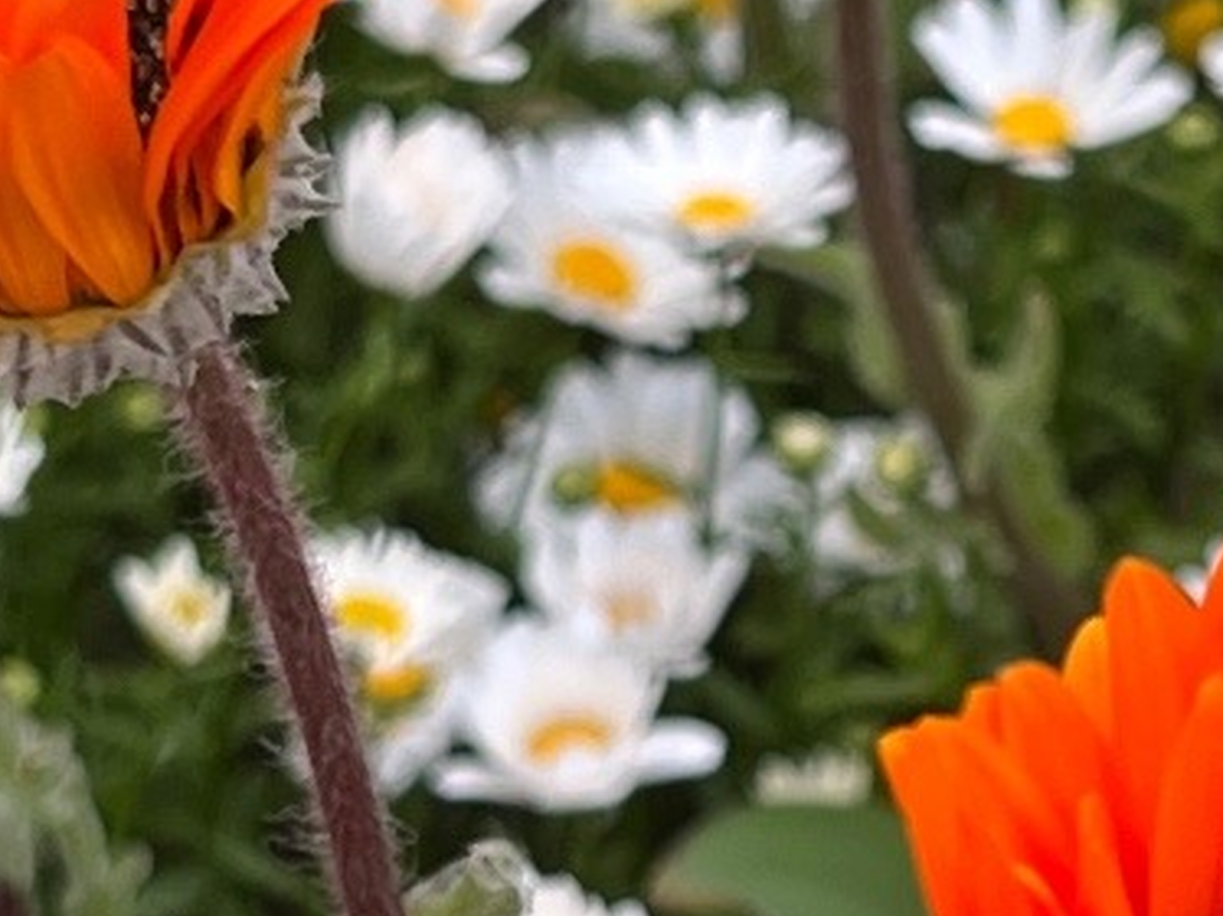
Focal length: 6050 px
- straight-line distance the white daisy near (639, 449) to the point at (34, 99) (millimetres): 244
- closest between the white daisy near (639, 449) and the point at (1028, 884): point at (1028, 884)
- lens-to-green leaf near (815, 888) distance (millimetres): 524
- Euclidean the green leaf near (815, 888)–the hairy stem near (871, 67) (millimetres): 80
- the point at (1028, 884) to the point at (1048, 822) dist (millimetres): 9
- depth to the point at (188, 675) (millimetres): 559
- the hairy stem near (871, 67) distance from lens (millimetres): 554
